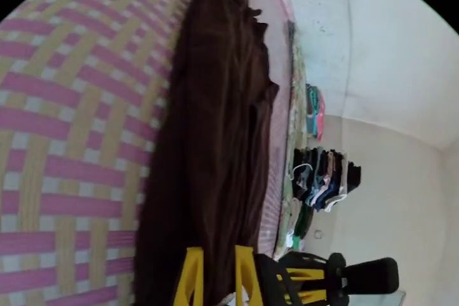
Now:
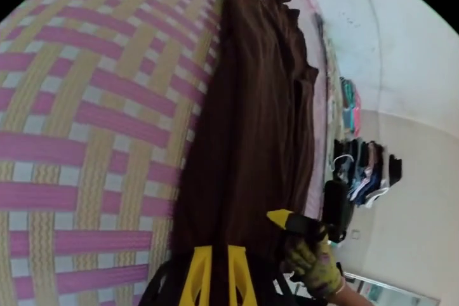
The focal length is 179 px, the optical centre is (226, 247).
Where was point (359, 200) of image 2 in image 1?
[318, 205]
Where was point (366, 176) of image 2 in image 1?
[325, 183]
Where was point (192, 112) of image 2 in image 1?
[139, 176]
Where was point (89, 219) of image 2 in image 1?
[67, 288]
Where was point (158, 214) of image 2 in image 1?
[119, 272]
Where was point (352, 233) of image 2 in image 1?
[315, 233]
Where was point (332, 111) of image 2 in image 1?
[294, 121]
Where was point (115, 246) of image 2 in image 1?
[89, 303]
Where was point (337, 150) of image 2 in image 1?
[297, 159]
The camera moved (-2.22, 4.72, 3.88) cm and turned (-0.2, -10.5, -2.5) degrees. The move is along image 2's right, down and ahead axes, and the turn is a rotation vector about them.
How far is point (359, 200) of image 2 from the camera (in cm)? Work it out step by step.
Match in image 1: (318, 205)
Lens distortion: too large to triangulate
Depth: about 100.8 cm
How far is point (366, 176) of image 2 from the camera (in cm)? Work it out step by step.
Match in image 1: (325, 183)
Lens distortion: too large to triangulate
Depth: about 79.6 cm
